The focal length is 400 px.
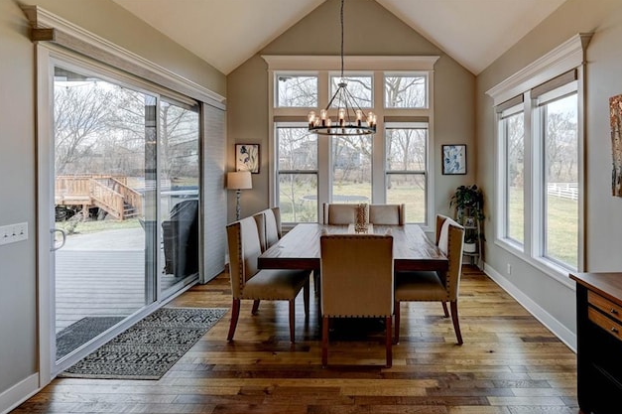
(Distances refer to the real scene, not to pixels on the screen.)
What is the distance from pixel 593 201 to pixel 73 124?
3.89m

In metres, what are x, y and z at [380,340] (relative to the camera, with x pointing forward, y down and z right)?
(3.34, 1.12, 0.58)

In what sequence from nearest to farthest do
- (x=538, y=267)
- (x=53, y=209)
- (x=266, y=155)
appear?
(x=53, y=209), (x=538, y=267), (x=266, y=155)

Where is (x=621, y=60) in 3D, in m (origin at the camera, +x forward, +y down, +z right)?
(2.60, -0.96, 2.04)

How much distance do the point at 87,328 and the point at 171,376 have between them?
0.94 meters

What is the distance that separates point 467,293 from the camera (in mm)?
4624

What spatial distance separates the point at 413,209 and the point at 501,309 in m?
2.27

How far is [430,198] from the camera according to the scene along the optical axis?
5963 millimetres

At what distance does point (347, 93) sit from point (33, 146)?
14.3 ft

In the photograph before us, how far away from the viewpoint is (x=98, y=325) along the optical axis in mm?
3298

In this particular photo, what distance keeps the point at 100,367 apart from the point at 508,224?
465 centimetres

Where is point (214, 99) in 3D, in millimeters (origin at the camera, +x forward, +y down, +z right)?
(5398, -1458, -1309)

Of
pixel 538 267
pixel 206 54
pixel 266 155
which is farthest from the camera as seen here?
pixel 266 155

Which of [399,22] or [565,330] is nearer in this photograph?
[565,330]

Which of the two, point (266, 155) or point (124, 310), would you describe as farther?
point (266, 155)

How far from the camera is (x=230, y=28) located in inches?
190

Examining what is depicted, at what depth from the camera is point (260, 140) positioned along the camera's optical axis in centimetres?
600

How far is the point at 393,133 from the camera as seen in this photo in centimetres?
601

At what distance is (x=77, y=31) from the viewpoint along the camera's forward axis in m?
2.77

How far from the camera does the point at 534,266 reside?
395 centimetres

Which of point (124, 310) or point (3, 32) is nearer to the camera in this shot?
point (3, 32)

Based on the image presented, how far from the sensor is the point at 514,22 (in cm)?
407

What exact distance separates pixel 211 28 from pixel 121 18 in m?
1.35
